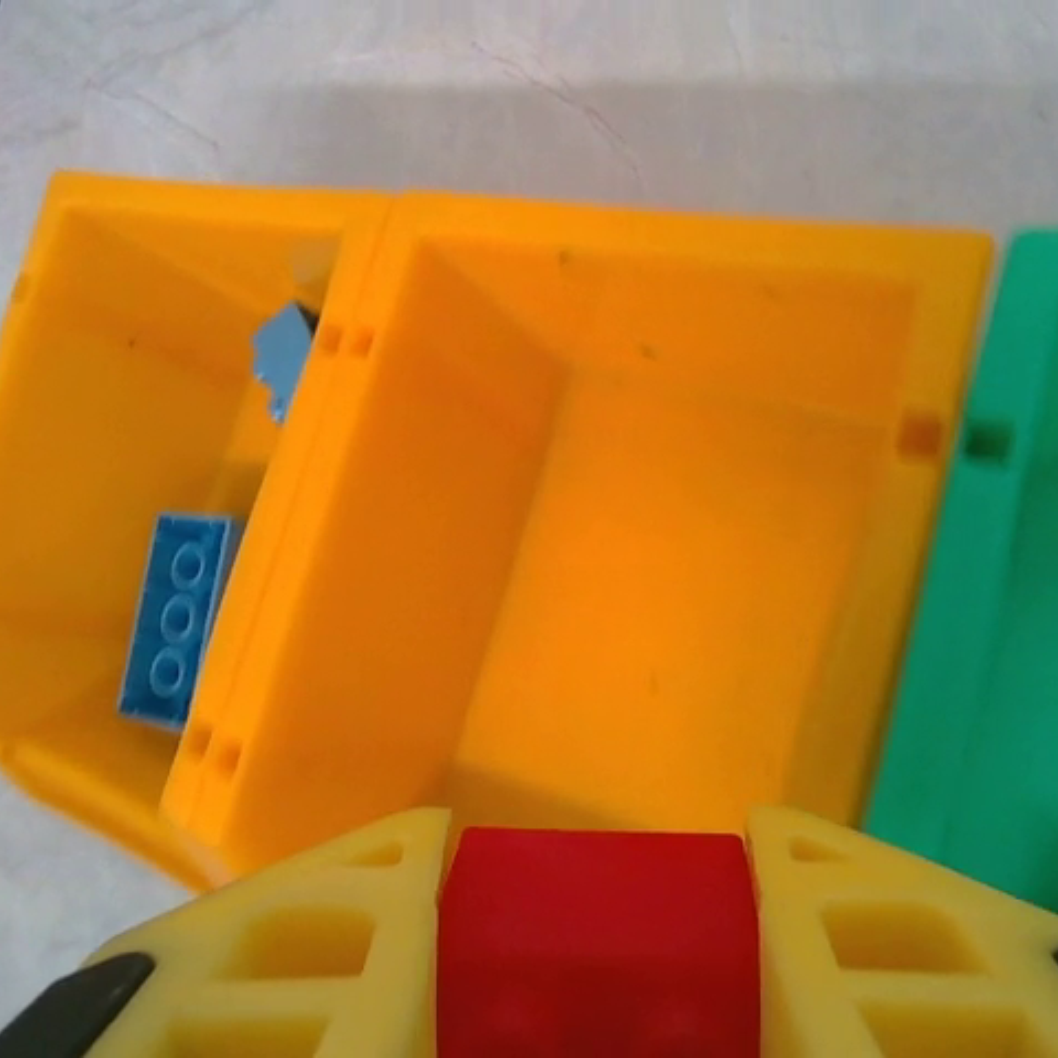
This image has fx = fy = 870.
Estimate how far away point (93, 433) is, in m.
0.252
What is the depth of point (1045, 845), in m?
0.179
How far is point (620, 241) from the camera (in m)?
0.161
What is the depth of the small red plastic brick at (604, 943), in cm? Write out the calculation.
True size ≈ 2.4 cm
Edge pixels: (437, 943), (757, 943)
Size in the image = 757 − 437 = 320 px
Distance = focal length × true size ÷ size in the image = 870 × 2.4 ÷ 320 = 6.5 cm
